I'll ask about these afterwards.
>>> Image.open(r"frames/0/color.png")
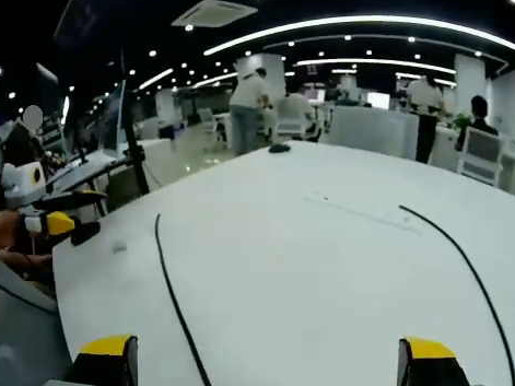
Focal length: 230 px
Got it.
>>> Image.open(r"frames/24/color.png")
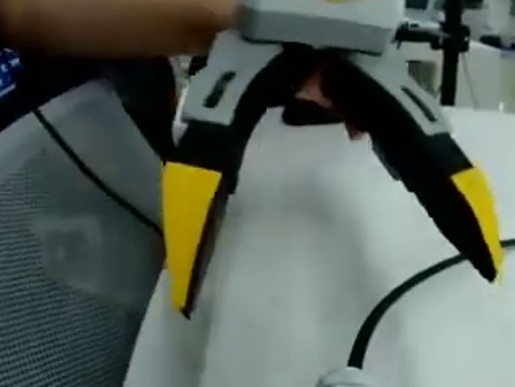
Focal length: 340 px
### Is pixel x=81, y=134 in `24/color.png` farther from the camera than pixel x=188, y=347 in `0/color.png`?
yes

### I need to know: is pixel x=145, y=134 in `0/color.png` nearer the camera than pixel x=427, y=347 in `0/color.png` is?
no

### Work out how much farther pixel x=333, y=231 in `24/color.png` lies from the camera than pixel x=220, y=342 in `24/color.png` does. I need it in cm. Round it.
8 cm

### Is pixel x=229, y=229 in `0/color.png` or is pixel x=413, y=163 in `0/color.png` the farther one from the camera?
pixel x=413, y=163 in `0/color.png`

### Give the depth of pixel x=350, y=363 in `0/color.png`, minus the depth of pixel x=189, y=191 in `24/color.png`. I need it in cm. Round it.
5 cm

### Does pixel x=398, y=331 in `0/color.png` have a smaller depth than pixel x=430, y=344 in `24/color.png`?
no

